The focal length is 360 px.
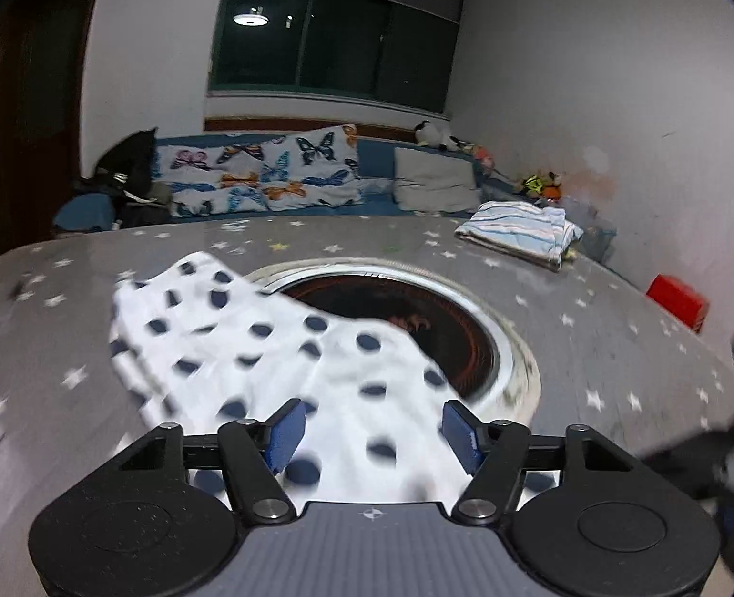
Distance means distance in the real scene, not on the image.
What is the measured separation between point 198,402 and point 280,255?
0.26 m

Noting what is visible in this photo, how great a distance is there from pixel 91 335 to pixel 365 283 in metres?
0.30

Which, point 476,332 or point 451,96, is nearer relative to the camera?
point 476,332

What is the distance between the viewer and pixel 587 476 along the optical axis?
0.06 m

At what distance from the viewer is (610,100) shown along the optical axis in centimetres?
142.3

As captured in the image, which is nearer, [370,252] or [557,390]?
[557,390]

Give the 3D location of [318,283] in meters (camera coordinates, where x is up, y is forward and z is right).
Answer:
(0.016, 0.391, -0.054)

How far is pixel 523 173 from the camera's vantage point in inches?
85.54

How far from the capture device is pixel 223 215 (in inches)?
59.56

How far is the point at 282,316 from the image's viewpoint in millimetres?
305

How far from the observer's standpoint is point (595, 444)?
0.07 meters

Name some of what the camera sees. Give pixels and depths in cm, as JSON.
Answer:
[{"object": "folded striped garment", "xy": [519, 229], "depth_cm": 59.5}, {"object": "grey star-patterned table", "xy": [609, 339], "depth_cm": 37.7}, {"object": "red box", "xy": [676, 301], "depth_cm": 103.8}, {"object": "round cooktop", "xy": [419, 320], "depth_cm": 35.4}]

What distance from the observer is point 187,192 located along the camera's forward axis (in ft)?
4.89

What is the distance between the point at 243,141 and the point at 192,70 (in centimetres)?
57.1

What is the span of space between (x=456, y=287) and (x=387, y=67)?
9.150 ft

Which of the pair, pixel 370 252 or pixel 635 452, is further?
pixel 370 252

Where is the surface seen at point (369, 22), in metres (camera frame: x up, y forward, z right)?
(2.219, 2.199, 0.003)

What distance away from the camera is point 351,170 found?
189.3 centimetres
